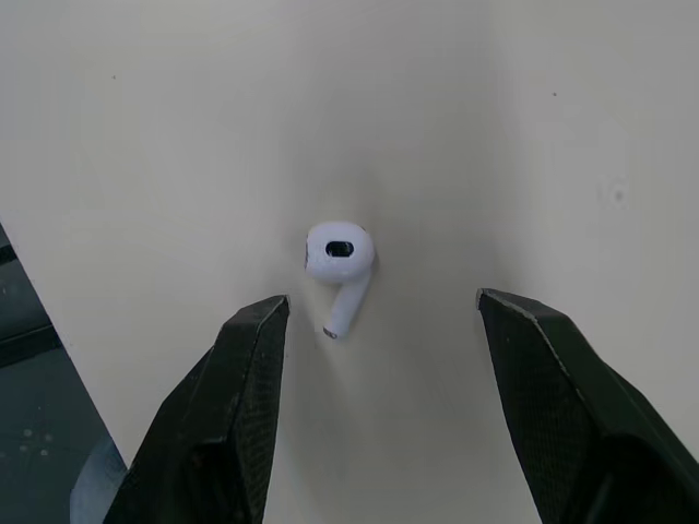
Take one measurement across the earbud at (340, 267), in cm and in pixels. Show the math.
Actual size ≈ 3.1 cm
Opposite edges: (340, 222), (340, 337)
Size in the image = 337 − 222 = 115 px
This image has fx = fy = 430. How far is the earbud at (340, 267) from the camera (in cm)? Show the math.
Depth = focal length × actual size ÷ size in the image = 430 × 3.1 ÷ 115 = 11.6 cm
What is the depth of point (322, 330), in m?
0.113
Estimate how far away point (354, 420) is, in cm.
11.9
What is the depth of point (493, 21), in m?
0.101
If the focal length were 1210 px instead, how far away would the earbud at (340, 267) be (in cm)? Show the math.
Depth = focal length × actual size ÷ size in the image = 1210 × 3.1 ÷ 115 = 32.6 cm
